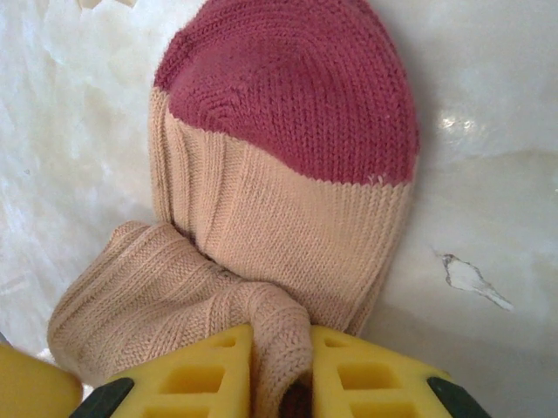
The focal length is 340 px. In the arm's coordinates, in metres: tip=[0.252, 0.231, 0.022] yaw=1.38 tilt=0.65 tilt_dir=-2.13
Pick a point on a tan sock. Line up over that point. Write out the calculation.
Tan sock: pixel (288, 218)
Going straight down, the gripper lands at: (310, 317)
Error right in the picture ~ 0.000 m
Error up in the picture ~ 0.035 m
Picture right, in the arm's axes = (cos(yaw), sin(yaw)) = (cos(1.38), sin(1.38)) = (0.190, 0.982)
Picture up, in the arm's axes = (-sin(yaw), cos(yaw)) = (-0.982, 0.190)
Move = error right * picture right + error up * picture up = 0.000 * (0.190, 0.982) + 0.035 * (-0.982, 0.190) = (-0.034, 0.007) m
New position = tip + move = (0.252, 0.231) + (-0.034, 0.007) = (0.218, 0.238) m
Distance to move = sqrt((-0.034)**2 + 0.007**2) = 0.035 m
Lined up already (within 0.02 m)? 0.035 >= 0.02, so no
